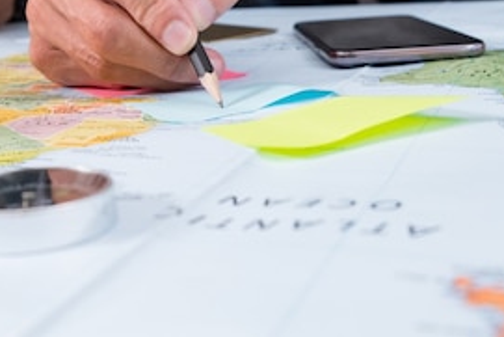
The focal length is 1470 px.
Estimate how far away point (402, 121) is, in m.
0.617
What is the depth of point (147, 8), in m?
0.682
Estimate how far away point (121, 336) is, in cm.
45.3
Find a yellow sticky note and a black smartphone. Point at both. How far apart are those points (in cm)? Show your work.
Yellow sticky note: at (326, 121), depth ≈ 61.6 cm
Black smartphone: at (385, 40), depth ≈ 76.7 cm
Offset in the image plane ≈ 7.6 cm
Depth offset = 76.7 - 61.6 = 15.1 cm
Straight-line distance = √(offset in the image plane² + depth offset²) = √(7.6² + 15.1²) = 16.9 cm
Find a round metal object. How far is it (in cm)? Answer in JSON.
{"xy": [30, 211], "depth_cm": 50.4}
